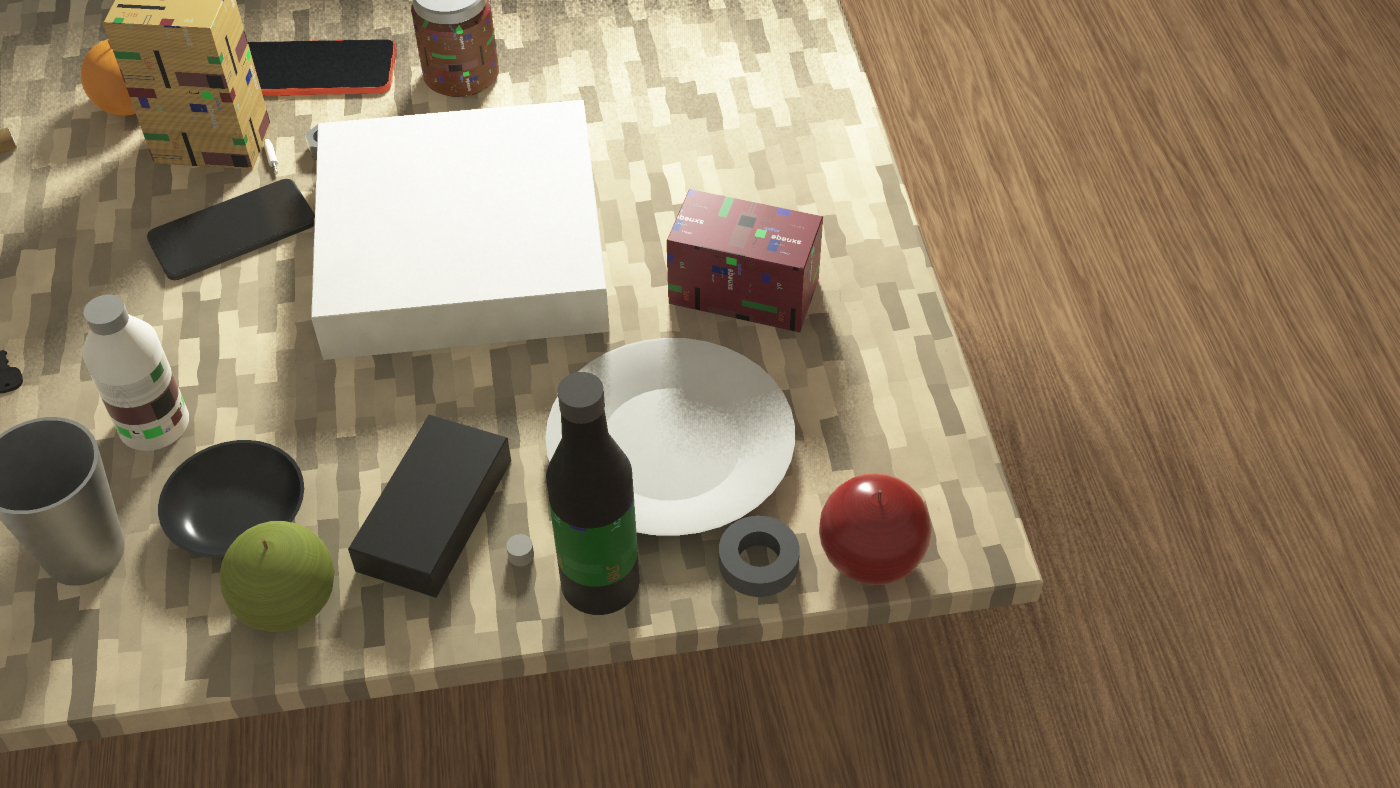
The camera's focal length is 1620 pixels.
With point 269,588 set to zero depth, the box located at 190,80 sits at 1 foot.
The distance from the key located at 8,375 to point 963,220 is 5 feet.
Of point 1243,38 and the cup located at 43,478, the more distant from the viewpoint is point 1243,38.
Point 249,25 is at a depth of 5 feet.
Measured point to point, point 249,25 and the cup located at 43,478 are 2 feet apart.
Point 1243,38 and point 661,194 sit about 5 feet from each other.
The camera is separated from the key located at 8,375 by 4 feet.
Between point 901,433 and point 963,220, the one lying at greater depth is point 963,220.
